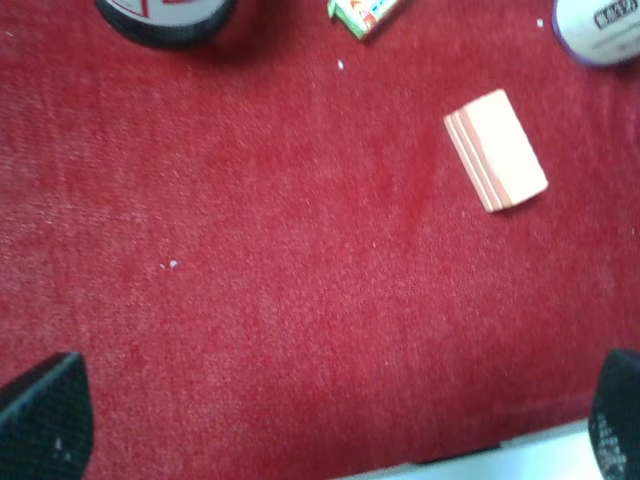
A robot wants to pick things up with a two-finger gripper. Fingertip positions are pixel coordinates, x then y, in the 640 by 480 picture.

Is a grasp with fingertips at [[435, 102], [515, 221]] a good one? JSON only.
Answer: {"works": true}

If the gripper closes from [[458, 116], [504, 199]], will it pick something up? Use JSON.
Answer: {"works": false, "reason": "too_narrow"}

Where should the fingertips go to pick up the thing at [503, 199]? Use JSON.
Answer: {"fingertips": [[441, 99], [521, 215]]}

